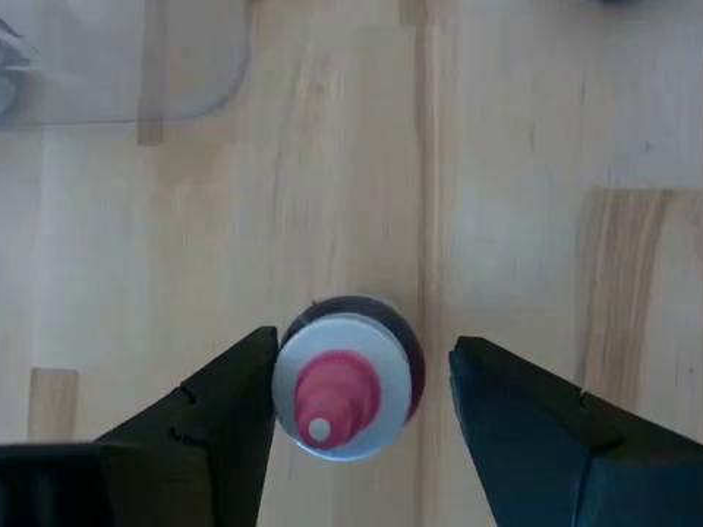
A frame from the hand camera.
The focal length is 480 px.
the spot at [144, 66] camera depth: 19.6 centimetres
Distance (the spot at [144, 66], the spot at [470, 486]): 21.4 centimetres
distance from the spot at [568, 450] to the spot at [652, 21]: 18.1 centimetres
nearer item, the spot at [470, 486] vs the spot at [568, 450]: The spot at [568, 450]
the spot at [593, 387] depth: 17.6 centimetres
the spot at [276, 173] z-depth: 19.0 centimetres
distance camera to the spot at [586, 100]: 18.1 centimetres
